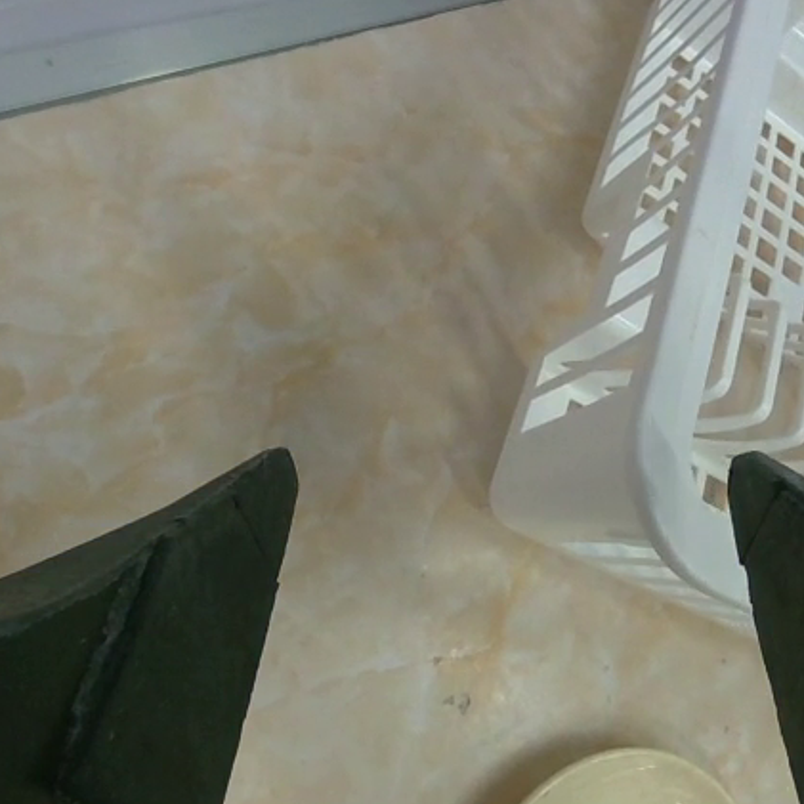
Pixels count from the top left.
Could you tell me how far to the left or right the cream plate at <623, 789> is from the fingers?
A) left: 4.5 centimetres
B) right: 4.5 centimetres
B
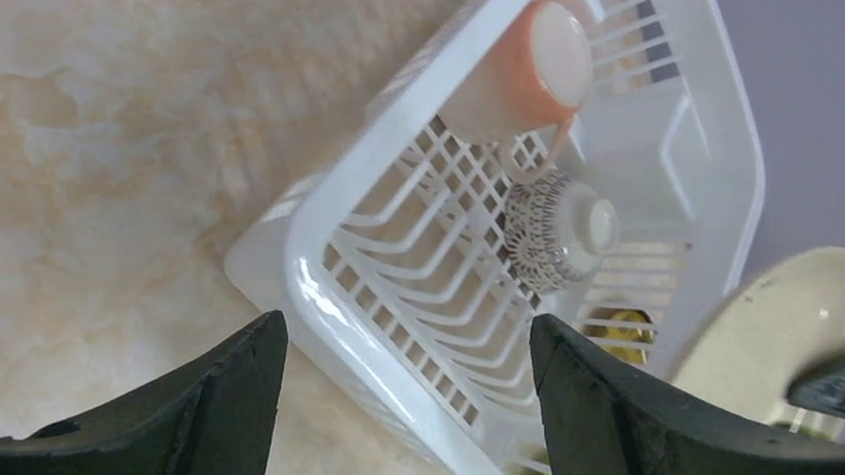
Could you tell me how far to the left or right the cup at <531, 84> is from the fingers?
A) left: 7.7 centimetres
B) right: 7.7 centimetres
B
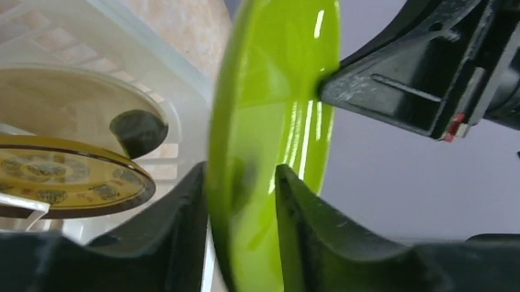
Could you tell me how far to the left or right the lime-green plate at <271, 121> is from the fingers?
right: 1.4 centimetres
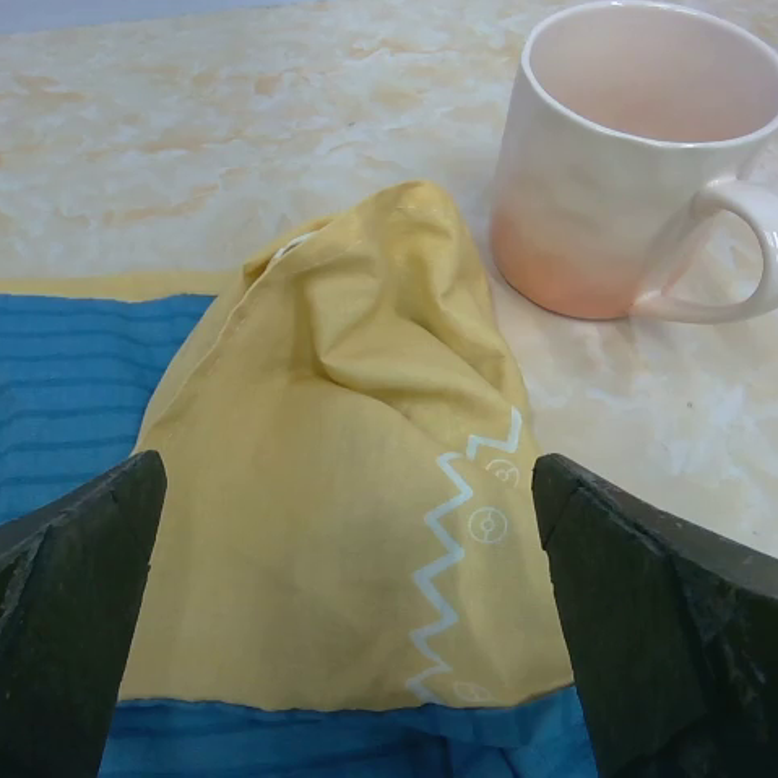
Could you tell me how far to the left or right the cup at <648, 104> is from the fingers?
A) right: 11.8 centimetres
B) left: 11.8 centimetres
A
